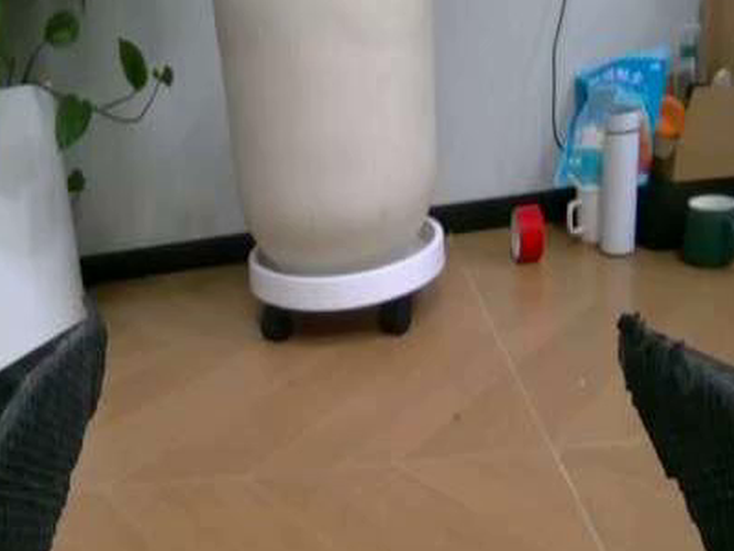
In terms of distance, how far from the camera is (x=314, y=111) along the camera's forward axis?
0.977 m

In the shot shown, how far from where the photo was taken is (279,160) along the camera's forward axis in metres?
1.011

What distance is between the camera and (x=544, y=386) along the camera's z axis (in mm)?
920

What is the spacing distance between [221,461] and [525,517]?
0.412 m

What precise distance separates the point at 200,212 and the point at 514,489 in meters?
1.087

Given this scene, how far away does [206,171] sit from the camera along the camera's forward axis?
60.61 inches

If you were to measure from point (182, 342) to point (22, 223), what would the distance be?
0.354m

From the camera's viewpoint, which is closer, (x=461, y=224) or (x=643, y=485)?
(x=643, y=485)

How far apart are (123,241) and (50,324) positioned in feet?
1.440

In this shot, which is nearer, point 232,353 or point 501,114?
point 232,353

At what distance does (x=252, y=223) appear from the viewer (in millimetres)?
1103

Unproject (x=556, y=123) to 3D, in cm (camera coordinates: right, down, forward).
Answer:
(46.6, -27.9, 155.0)

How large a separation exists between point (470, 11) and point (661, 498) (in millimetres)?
1036

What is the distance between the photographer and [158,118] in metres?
1.511

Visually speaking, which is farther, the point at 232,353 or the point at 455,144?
the point at 455,144

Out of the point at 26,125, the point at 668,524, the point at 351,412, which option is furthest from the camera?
the point at 26,125

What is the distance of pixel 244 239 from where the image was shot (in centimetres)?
157.1

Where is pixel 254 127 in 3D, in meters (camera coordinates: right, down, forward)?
(-0.196, -0.192, 1.027)

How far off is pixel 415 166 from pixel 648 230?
58.3 cm

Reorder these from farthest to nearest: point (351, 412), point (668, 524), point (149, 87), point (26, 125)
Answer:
point (149, 87) → point (26, 125) → point (351, 412) → point (668, 524)

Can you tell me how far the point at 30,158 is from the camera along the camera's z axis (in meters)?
1.094

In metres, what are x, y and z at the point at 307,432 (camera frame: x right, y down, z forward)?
(-0.088, 0.174, 0.868)

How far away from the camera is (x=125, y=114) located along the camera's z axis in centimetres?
150.5
